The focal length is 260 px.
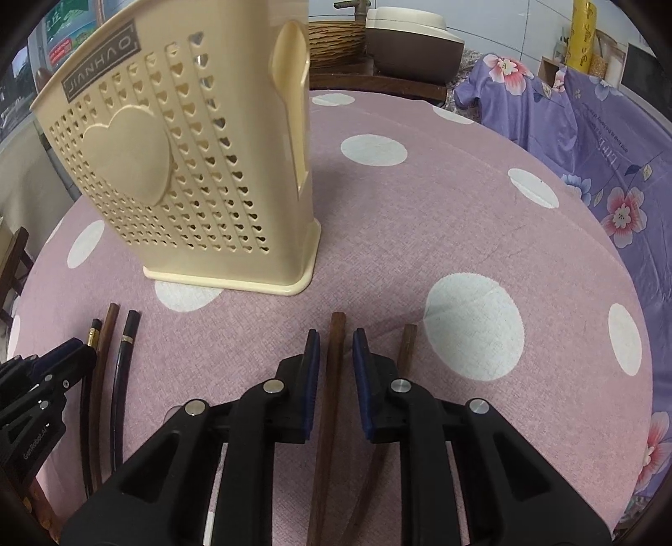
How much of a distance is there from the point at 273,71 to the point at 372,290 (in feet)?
0.398

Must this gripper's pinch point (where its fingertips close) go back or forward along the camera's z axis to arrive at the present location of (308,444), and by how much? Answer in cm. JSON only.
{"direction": "back", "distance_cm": 2.9}

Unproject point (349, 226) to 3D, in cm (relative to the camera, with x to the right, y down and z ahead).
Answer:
(1.0, -3.2, 17.9)

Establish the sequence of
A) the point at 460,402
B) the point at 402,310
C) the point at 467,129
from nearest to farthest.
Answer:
1. the point at 460,402
2. the point at 402,310
3. the point at 467,129

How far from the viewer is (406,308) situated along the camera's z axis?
141 mm

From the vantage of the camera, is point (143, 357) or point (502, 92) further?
point (502, 92)

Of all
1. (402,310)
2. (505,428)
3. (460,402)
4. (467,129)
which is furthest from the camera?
(467,129)

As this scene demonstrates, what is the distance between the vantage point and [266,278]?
0.142m

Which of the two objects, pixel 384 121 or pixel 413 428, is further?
pixel 384 121

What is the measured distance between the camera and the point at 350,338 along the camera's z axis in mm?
132

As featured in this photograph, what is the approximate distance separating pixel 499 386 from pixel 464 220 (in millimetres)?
126

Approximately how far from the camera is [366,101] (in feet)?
1.119

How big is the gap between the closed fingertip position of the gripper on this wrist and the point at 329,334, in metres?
0.007

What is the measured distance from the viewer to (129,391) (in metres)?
0.109

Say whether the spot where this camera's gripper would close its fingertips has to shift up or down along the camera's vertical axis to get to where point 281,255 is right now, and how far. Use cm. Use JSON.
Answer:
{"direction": "up", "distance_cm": 4.4}

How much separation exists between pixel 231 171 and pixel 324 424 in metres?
0.114

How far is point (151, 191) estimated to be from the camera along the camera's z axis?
3.46 inches

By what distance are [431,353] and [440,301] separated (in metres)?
0.033

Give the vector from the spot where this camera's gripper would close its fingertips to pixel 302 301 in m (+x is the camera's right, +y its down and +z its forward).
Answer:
(-0.020, -0.020, 0.016)

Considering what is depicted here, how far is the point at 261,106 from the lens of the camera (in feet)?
0.206

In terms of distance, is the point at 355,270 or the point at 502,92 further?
the point at 502,92

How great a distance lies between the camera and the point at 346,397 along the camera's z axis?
0.114m

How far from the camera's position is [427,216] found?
0.184m

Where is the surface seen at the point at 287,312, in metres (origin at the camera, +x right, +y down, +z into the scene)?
(-0.027, 0.023, 0.142)

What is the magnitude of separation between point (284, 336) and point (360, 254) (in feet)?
0.229

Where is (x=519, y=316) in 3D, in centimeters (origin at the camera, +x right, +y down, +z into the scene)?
(11.7, 2.9, 13.3)

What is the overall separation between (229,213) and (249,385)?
84mm
